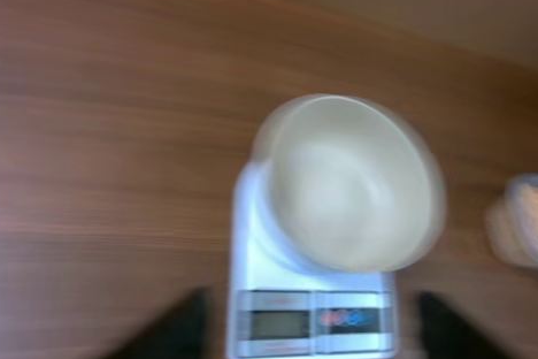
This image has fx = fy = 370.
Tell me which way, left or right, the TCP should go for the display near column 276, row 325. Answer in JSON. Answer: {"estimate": "left"}
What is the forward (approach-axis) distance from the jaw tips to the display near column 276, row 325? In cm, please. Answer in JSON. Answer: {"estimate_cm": 16.6}
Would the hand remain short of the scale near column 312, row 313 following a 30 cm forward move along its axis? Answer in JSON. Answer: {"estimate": false}
